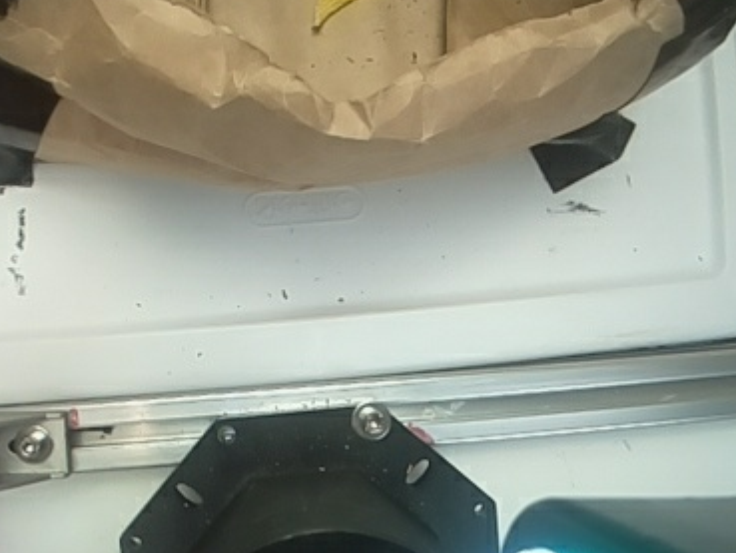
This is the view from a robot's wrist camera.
Input: I want to know how far the surface at (629, 474) is from the camera.
Output: about 11.8 in
Input: Please tell me the depth of the surface at (134, 474) as seen from the camera.
Output: about 10.5 in
Input: Depth of the surface at (487, 422) from the viewer?
Output: about 11.3 in
Input: Between the surface at (134, 474) and the surface at (629, 474), what's the distance?
Output: about 8.4 in
Input: So how far away from us is the surface at (639, 480) in this picture?
Output: about 11.8 in
Input: Tell me how far into the scene the surface at (393, 62) sits, measured from the camera.
Output: about 11.0 in
Input: What is the direct line distance between the surface at (487, 422) and the surface at (639, 480)?
Output: about 2.9 in
